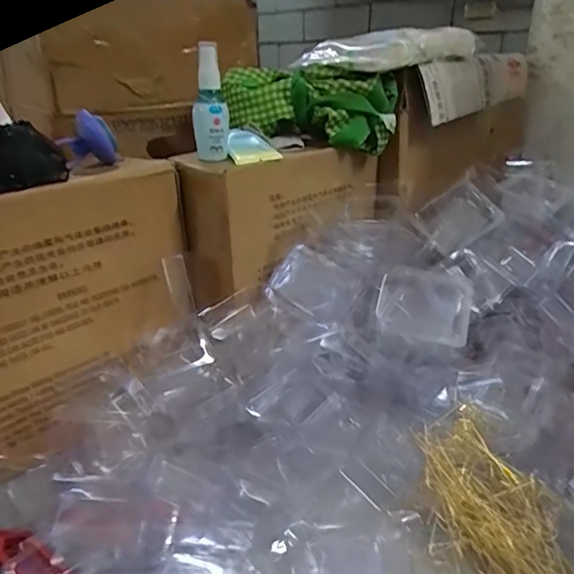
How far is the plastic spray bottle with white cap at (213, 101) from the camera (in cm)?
57.4
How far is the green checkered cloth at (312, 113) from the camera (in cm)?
67.7
